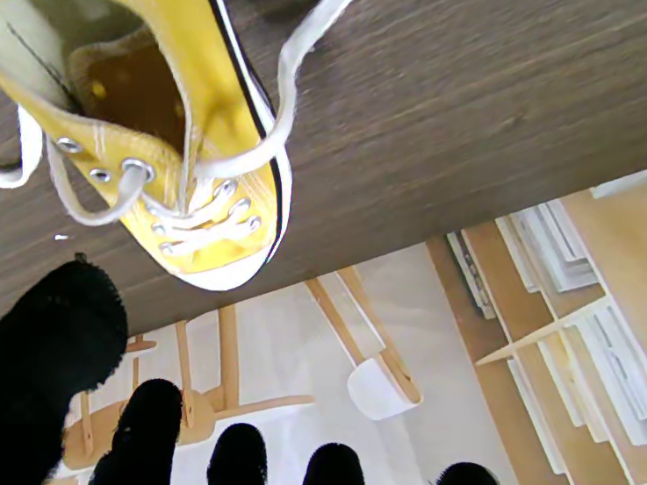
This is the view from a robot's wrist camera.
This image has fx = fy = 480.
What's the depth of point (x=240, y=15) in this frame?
17.9 centimeters

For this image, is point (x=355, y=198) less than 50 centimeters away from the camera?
yes

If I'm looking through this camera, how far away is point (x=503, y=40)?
24.9 centimeters

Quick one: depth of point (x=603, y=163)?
40.5 centimeters

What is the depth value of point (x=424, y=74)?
25.3 centimeters

